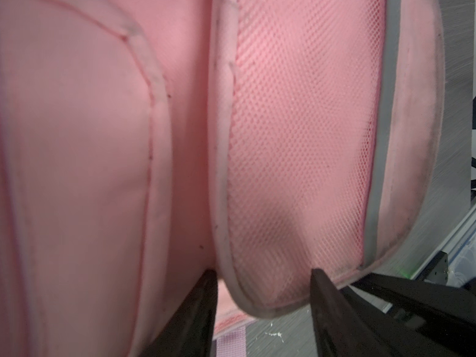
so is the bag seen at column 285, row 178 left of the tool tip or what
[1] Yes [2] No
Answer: 2
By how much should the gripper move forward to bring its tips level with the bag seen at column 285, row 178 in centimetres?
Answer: 1.7 cm
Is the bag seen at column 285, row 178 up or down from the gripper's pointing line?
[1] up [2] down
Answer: 1
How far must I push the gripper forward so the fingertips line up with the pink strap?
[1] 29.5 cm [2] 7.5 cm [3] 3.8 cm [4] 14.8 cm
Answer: 3
